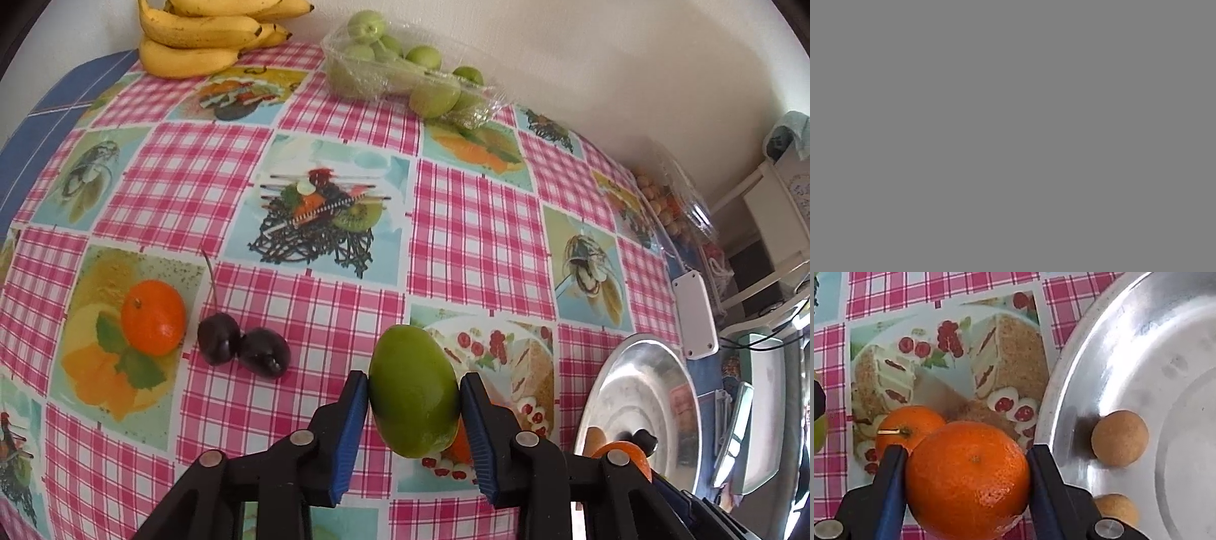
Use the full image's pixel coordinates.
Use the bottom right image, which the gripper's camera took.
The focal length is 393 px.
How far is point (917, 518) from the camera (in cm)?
10.8
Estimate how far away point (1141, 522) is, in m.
0.162
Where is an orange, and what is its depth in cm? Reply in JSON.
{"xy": [968, 481], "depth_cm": 9.9}
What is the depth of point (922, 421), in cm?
18.0
